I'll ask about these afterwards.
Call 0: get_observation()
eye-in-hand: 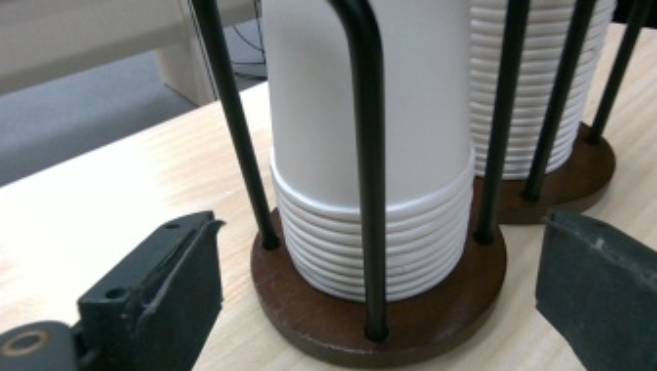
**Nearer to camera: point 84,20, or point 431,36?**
point 431,36

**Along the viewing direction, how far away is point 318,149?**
12.5 centimeters

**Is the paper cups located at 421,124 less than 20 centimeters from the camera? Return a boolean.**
true

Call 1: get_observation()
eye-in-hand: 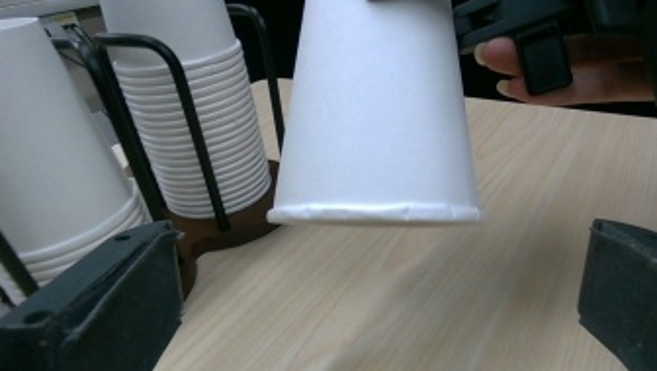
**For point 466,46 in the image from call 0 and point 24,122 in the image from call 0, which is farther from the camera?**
point 24,122 in the image from call 0

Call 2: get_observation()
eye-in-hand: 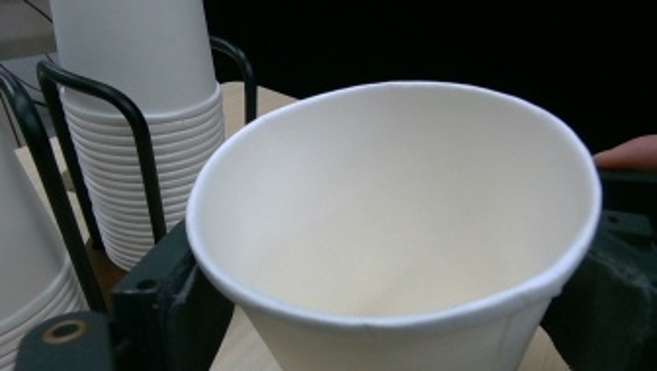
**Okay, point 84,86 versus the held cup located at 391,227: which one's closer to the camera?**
the held cup located at 391,227

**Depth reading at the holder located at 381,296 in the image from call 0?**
12.9 centimeters

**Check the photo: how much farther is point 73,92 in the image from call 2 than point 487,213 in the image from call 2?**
10.3 centimeters

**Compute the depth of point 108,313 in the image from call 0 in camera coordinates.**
6.3 centimeters

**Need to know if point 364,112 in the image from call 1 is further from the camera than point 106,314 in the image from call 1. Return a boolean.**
true

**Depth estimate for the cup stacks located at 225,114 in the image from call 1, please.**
25.6 centimeters

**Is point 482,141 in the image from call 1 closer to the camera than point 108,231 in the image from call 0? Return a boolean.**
false

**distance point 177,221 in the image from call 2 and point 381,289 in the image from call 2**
14.2 centimeters

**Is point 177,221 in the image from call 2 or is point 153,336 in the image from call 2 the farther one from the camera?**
point 177,221 in the image from call 2

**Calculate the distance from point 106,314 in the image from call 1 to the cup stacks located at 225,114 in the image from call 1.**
20.3 centimeters

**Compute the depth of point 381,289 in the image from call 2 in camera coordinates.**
12.4 centimeters

